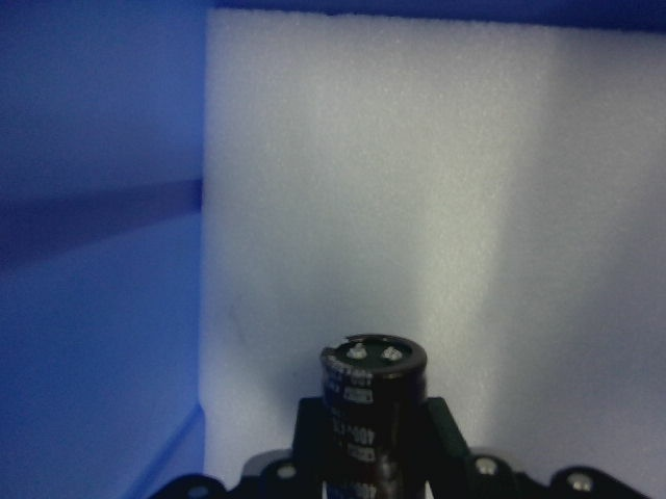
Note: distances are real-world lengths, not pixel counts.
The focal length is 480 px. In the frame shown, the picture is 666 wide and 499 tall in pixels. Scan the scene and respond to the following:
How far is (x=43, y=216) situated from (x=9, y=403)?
0.131ft

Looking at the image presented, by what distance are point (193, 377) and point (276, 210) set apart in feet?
0.240

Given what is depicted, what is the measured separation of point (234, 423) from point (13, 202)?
13.0 centimetres

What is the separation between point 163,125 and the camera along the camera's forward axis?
147 millimetres

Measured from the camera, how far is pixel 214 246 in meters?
0.181

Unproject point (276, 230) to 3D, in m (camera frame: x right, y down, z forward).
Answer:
(-0.023, -0.006, 0.178)

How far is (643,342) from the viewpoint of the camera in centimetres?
17.1

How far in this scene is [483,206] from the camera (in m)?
0.169

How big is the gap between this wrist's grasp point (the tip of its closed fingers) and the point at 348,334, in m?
0.036

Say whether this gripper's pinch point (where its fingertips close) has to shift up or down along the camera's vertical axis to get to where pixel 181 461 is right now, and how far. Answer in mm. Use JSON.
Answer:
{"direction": "down", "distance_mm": 20}

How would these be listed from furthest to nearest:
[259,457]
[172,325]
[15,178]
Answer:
[172,325] > [259,457] > [15,178]

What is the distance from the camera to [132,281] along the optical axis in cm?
14.0

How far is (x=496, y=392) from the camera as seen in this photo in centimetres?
18.0

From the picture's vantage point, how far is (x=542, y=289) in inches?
6.77

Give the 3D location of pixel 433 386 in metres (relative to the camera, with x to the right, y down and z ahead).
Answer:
(0.035, 0.053, 0.181)

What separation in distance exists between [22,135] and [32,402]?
5.8 centimetres

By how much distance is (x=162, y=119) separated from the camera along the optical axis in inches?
5.75

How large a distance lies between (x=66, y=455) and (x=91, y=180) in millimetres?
68

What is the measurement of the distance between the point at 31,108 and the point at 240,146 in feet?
0.261

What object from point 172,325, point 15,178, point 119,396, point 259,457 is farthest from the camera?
point 172,325

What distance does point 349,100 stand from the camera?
0.165 metres

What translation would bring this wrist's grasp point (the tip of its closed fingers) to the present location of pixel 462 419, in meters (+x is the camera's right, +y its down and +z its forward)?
(0.036, 0.006, 0.023)

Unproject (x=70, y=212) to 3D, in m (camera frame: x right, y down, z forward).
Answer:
(-0.063, -0.008, 0.113)

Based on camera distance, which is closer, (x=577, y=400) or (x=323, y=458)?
(x=323, y=458)

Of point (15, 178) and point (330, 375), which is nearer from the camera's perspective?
point (15, 178)

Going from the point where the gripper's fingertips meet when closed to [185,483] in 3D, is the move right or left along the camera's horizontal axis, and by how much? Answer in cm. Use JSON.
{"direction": "left", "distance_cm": 4.4}
